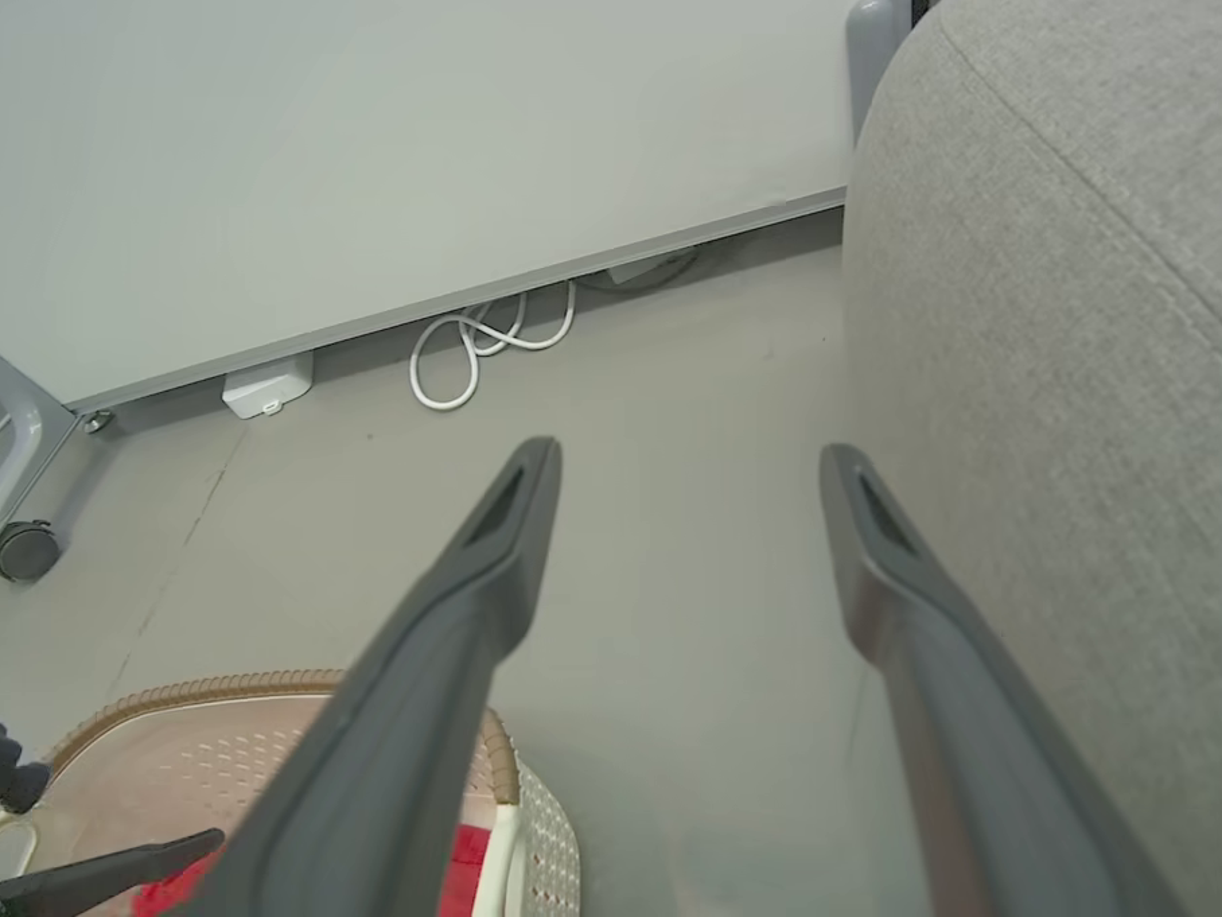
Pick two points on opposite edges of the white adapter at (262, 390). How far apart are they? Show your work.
True size ≈ 9.9 cm
Edges: (224, 401), (312, 376)
Size in the image = sqrt((312 - 224)^2 + (401 - 376)^2) = 91 px
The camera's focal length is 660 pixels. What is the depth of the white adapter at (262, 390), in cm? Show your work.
Distance from the camera = focal length * true size / size in the image = 660 * 9.9 / 91 = 71.8 cm
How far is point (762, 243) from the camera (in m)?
0.753
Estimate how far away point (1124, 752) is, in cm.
13.3
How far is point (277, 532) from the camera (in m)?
0.630
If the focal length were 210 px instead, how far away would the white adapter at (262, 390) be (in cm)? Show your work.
Distance from the camera = focal length * true size / size in the image = 210 * 9.9 / 91 = 22.8 cm
